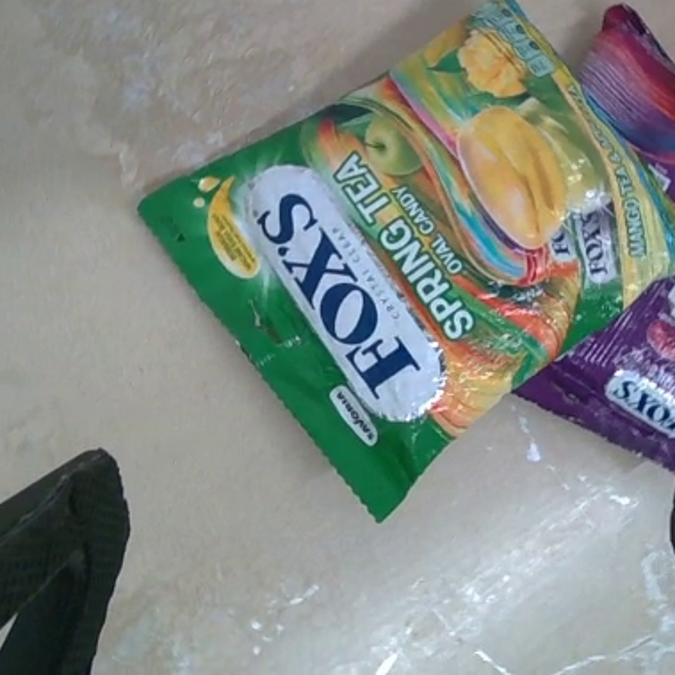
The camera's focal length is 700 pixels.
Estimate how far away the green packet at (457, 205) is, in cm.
24.9
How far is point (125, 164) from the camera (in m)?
0.246
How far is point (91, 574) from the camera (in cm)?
8.9
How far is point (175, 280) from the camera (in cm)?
24.6
